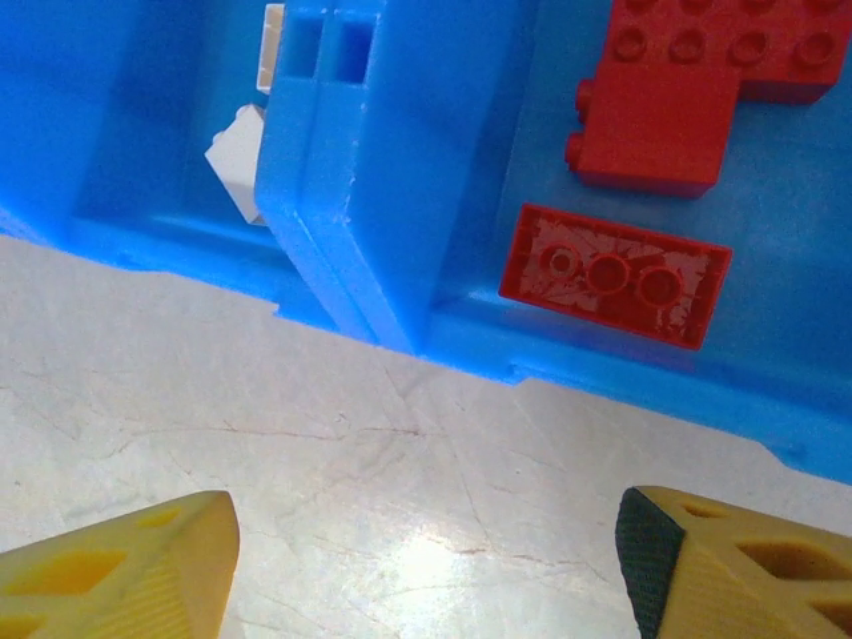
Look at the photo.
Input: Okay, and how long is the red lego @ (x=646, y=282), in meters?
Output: About 0.063 meters, I think.
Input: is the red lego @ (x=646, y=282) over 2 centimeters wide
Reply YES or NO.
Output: YES
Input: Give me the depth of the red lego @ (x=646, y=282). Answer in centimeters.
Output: Somewhere near 16.2 centimeters.
